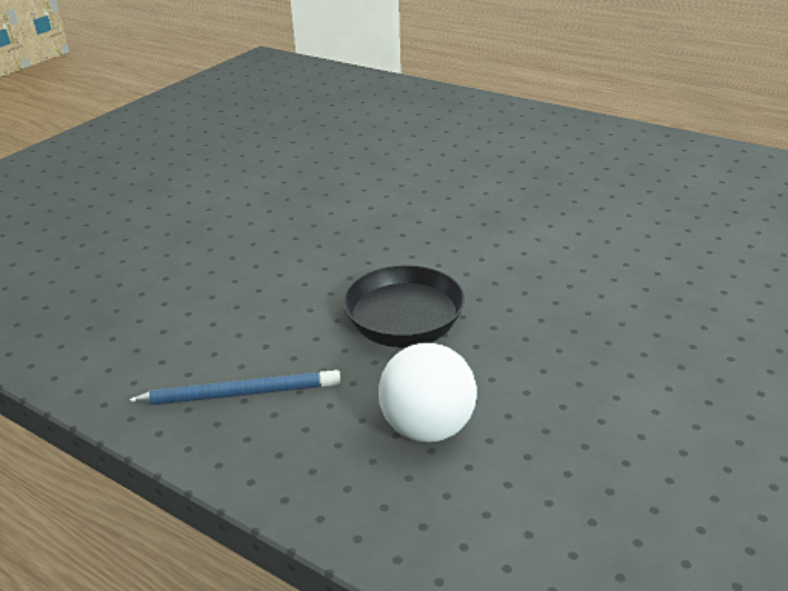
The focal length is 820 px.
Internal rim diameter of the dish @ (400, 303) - 8.2 cm
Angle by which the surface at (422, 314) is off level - 0°
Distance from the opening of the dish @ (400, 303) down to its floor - 1.2 cm
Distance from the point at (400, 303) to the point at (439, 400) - 15.3 cm
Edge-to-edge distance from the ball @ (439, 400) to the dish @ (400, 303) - 4.5 cm
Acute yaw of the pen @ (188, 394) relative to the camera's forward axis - 84°
